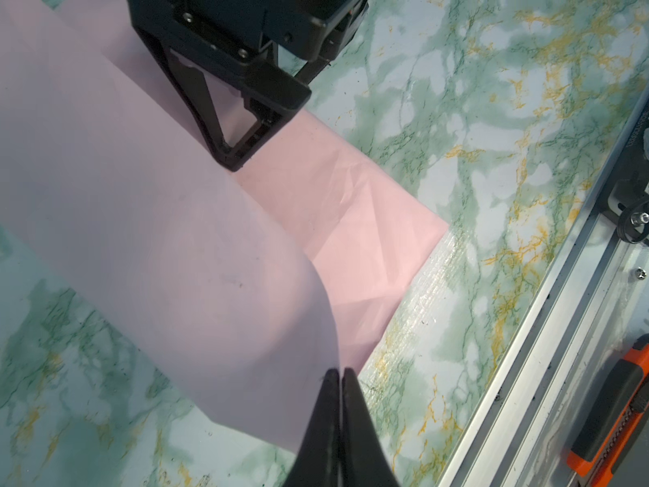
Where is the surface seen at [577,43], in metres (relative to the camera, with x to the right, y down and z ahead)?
(0.278, -0.206, 0.278)

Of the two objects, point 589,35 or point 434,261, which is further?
point 589,35

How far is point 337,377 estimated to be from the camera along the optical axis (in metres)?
0.088

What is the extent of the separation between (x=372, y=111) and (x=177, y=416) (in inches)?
11.65

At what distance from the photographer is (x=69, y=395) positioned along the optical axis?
0.222m

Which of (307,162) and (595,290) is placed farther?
(595,290)

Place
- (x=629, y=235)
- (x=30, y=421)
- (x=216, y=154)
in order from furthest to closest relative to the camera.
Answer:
(x=629, y=235) → (x=30, y=421) → (x=216, y=154)

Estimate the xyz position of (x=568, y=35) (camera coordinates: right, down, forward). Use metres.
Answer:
(0.268, -0.215, 0.278)

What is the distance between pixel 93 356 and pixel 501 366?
341mm

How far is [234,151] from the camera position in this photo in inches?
6.21

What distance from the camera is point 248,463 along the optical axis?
0.741 feet

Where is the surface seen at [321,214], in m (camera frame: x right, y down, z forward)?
(-0.001, -0.017, 0.168)

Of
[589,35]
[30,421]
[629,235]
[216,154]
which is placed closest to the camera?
[216,154]

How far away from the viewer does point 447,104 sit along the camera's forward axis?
0.262 metres

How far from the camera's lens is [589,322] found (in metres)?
0.254

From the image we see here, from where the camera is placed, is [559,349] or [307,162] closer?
[307,162]

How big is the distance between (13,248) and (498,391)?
41.9 centimetres

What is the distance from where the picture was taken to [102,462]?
0.220 m

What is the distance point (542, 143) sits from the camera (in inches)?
10.45

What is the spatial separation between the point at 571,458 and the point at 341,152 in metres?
0.317

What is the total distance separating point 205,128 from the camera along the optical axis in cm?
14.3

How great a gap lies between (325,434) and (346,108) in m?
0.251

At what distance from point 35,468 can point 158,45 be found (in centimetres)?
29.2
